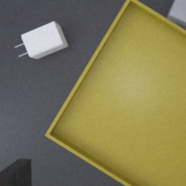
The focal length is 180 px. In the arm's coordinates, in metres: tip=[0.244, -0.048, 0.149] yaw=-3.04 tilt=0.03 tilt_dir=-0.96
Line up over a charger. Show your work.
Charger: pixel (43, 40)
Spot straight below the gripper: (121, 121)
Offset right in the image ≈ -0.099 m
Offset up in the image ≈ 0.105 m
Image right, in the arm's axes = (cos(yaw), sin(yaw)) = (cos(-3.04), sin(-3.04)) = (-0.995, -0.101)
Image up, in the arm's axes = (-sin(yaw), cos(yaw)) = (0.101, -0.995)
Move = offset right × image right + offset up × image up = -0.099 × (-0.995, -0.101) + 0.105 × (0.101, -0.995) = (0.109, -0.094) m
Target = tip + move = (0.244, -0.048) + (0.109, -0.094) = (0.353, -0.142) m
Length of the move = √(0.109² + (-0.094)²) = 0.144 m
Already lined up (within 0.02 m)? 0.144 ≥ 0.02, so no
